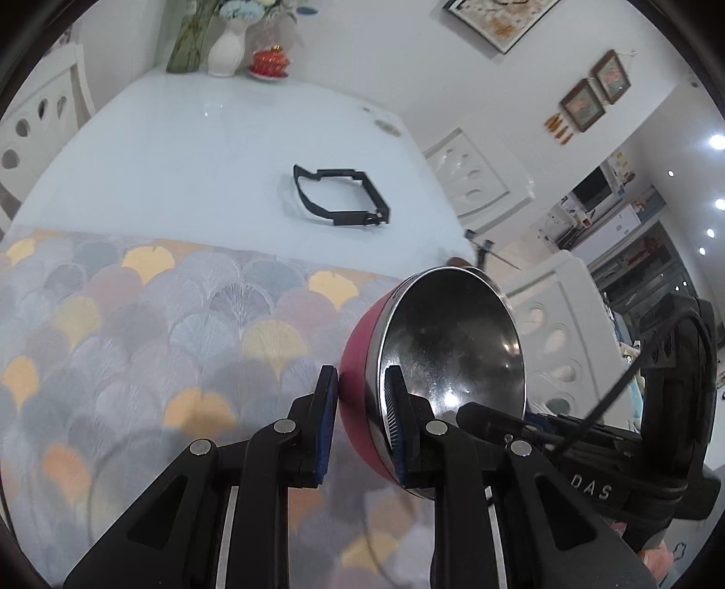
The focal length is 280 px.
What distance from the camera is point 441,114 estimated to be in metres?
0.761

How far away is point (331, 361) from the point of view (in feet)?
0.815

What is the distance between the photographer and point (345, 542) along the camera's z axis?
16.8 centimetres

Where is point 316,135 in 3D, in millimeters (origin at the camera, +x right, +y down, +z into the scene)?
(-82, -319, 457)

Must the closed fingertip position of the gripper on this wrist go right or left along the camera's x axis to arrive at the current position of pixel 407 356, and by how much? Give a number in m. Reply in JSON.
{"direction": "right", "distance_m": 0.030}

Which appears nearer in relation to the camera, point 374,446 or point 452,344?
point 374,446

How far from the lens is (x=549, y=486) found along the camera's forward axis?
0.049 metres

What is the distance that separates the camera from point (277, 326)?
0.240 metres

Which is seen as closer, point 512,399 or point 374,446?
point 374,446

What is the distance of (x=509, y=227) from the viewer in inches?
52.09

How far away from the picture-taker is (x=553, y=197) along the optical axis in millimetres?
1149

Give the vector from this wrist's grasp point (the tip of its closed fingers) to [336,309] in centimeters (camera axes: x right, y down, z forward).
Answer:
(-2.2, -2.8, 14.8)

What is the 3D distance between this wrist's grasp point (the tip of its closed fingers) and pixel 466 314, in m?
0.079

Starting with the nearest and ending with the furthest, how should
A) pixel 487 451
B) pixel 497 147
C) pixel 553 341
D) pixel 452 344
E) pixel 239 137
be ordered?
1. pixel 487 451
2. pixel 452 344
3. pixel 239 137
4. pixel 553 341
5. pixel 497 147

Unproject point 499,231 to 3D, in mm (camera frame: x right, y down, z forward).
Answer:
(763, -386, 1345)

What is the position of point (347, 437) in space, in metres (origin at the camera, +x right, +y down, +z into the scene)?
(-0.010, 0.117, 0.220)

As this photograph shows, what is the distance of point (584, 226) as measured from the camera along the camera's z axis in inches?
131.70

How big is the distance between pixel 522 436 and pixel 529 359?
409mm

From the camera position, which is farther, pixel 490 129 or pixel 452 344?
pixel 490 129

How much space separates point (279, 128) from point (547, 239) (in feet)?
14.718

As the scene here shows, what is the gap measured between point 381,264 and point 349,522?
296 millimetres

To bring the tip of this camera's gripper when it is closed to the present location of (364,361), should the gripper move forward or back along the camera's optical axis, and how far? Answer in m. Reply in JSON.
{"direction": "back", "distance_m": 0.026}

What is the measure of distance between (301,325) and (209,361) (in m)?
0.090

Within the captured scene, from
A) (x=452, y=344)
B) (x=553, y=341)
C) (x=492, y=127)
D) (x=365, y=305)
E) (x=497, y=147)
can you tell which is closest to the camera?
(x=452, y=344)

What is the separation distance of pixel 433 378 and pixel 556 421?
0.097m

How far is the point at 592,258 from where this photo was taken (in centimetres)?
353.1

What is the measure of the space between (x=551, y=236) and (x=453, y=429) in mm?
4784
